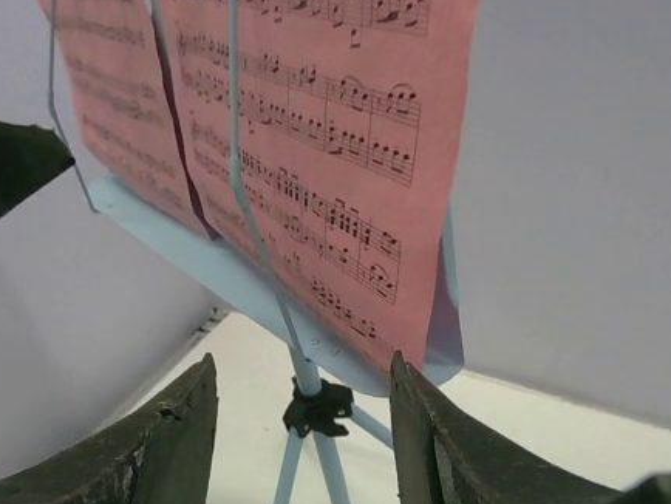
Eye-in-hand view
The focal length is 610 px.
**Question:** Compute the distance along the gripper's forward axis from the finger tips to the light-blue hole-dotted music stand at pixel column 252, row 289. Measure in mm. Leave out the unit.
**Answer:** 134

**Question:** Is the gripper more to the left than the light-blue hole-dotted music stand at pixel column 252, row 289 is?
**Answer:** no

